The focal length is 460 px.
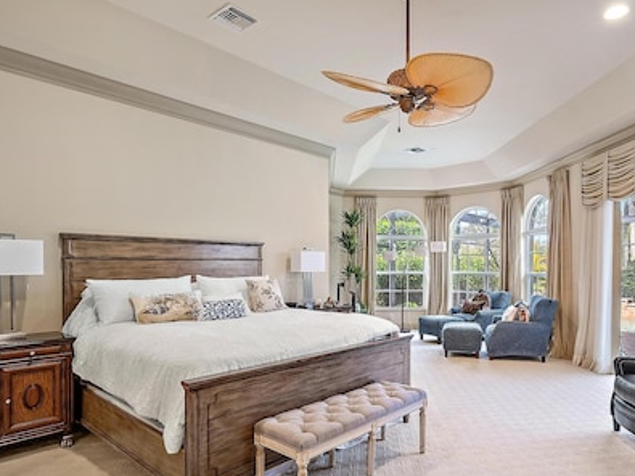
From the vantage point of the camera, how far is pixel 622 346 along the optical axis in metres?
5.51

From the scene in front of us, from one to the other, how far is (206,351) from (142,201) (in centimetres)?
256

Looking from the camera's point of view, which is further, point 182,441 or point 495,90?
point 495,90

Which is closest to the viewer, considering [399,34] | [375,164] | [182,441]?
[182,441]

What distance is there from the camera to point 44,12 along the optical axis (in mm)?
3737

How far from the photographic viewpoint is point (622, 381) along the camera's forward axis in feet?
10.8

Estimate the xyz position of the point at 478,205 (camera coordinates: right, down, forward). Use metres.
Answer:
(3.10, -0.62, 8.63)

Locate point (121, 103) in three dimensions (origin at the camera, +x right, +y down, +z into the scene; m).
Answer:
(-1.84, -1.26, 4.68)

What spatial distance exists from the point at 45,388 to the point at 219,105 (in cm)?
312

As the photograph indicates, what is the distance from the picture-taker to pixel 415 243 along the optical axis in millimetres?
9346

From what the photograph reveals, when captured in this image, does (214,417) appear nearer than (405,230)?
Yes

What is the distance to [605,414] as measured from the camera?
12.6 feet

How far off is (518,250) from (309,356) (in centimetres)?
588

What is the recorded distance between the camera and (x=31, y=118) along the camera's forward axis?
163 inches

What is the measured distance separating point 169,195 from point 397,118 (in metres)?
2.96

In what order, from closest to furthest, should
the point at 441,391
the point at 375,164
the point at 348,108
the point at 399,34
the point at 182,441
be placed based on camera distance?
the point at 182,441 < the point at 399,34 < the point at 441,391 < the point at 348,108 < the point at 375,164

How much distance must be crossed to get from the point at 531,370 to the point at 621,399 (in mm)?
2368

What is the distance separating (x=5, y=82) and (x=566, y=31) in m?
4.52

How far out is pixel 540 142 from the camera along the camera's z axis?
6180 millimetres

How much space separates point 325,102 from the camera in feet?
18.0

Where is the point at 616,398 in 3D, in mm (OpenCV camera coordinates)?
(2390, 1275, 3377)

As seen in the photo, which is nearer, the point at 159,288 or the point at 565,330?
the point at 159,288

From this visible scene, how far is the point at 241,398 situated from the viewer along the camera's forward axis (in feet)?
8.53
